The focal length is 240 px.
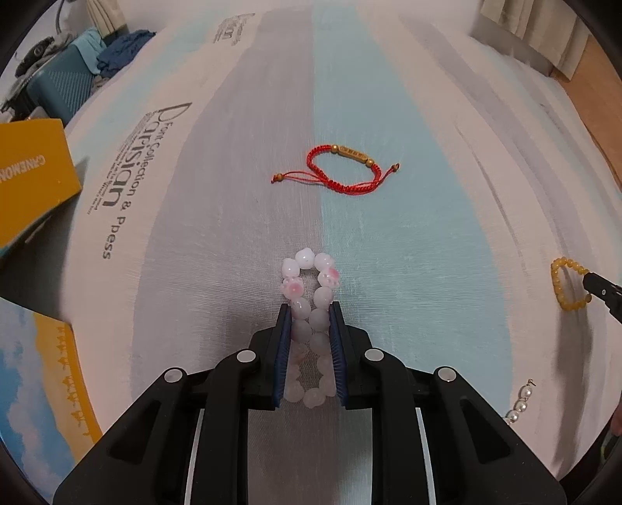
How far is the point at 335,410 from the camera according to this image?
12.3cm

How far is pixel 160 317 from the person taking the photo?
143 millimetres

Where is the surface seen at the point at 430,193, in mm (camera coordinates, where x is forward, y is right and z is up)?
(193, 110, 56)

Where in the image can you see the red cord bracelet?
(342,171)

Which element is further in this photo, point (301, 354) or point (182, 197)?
point (182, 197)

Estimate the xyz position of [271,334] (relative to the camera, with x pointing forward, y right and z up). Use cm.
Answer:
(9.1, -1.5, -3.2)

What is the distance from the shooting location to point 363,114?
243 mm

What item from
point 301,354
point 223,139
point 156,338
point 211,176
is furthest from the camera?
point 223,139

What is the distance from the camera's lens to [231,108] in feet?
0.821

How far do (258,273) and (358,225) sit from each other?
0.081 m

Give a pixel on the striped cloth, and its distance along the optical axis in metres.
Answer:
(408, 218), 0.181 metres

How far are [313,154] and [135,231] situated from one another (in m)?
0.179

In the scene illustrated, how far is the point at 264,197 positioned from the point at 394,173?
0.118 metres

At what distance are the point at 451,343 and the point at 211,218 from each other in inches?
8.03

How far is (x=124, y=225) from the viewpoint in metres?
0.176

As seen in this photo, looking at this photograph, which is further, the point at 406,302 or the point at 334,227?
the point at 334,227

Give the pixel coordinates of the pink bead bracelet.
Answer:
(309, 299)

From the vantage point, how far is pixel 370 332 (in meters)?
0.144

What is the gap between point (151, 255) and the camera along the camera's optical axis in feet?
0.537

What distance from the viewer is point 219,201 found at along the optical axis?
0.608 ft
